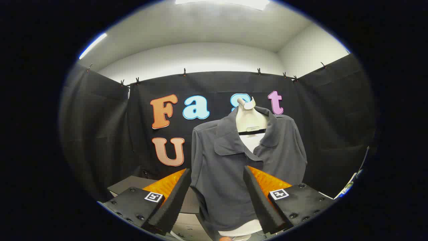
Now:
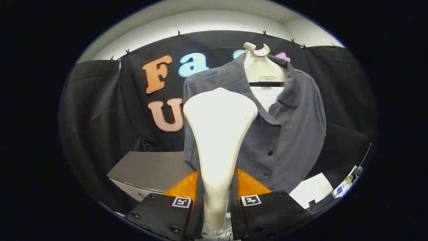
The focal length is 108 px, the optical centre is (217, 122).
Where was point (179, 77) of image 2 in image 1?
[183, 119]
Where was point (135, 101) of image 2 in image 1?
[140, 133]
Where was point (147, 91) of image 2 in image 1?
[153, 126]
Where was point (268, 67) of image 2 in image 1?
[254, 118]
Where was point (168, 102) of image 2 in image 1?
[171, 140]
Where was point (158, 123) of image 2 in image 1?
[160, 157]
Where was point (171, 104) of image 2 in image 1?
[174, 142]
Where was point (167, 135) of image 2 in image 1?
[167, 169]
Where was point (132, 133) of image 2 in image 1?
[134, 161]
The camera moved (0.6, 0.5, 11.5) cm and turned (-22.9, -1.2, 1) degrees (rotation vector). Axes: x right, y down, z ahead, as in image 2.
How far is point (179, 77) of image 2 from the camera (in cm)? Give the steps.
In image 1: (183, 119)
Lens distortion: too large to triangulate
Estimated depth ≈ 77.8 cm
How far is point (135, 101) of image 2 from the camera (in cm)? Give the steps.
In image 1: (140, 133)
Lens distortion: too large to triangulate
Estimated depth ≈ 82.5 cm
